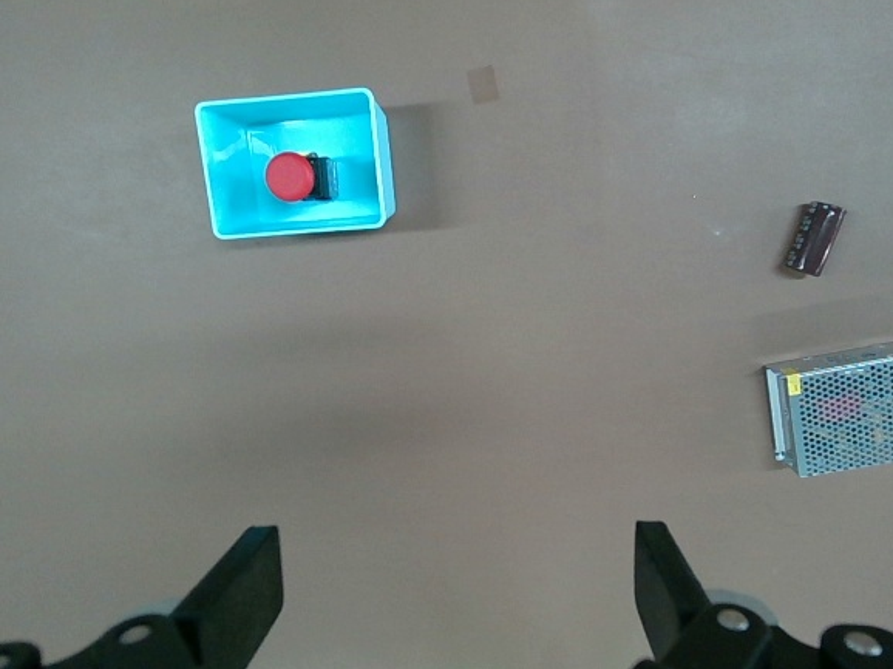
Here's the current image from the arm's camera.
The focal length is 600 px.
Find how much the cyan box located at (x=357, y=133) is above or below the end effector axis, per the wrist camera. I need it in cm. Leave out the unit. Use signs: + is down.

-18.7

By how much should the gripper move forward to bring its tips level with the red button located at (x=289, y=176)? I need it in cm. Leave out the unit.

31.3

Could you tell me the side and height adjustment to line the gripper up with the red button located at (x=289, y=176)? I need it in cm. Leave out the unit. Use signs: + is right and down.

[-15.3, -14.0]

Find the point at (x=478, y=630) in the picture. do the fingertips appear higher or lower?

higher

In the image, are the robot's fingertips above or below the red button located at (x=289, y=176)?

below

